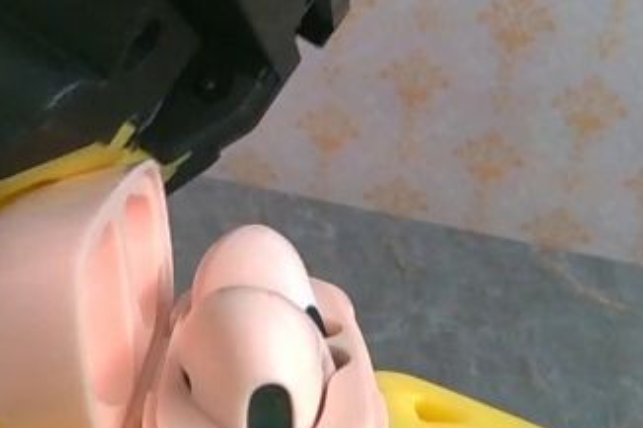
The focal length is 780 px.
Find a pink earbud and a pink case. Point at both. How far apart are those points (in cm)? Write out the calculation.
Pink earbud: pixel (253, 354), depth ≈ 6.0 cm
Pink case: pixel (60, 292), depth ≈ 5.7 cm
Offset in the image plane ≈ 1.5 cm
Depth offset = 6.0 − 5.7 = 0.3 cm
Distance = √(offset in the image plane² + depth offset²) = √(1.5² + 0.3²) = 1.5 cm
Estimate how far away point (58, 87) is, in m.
0.066
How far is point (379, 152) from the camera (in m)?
0.697
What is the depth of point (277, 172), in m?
0.739
